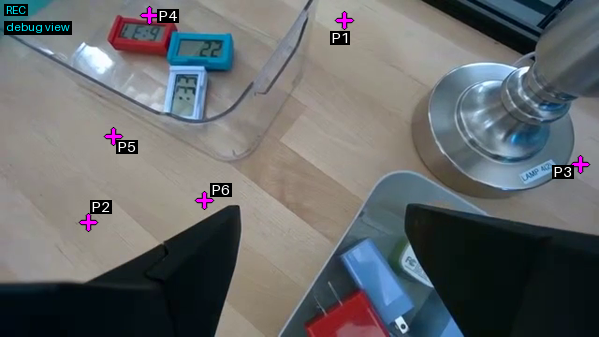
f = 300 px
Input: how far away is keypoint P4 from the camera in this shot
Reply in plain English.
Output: 350 mm.
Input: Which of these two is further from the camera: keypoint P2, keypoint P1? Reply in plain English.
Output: Farther: keypoint P1
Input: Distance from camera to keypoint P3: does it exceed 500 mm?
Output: No.
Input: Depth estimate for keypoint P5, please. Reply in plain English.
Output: It's 301 mm away.
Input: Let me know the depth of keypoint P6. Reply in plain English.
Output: 280 mm.
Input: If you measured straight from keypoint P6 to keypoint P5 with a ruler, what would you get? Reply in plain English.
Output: 117 mm or so.
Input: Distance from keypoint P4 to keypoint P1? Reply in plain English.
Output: I'd say 226 mm.
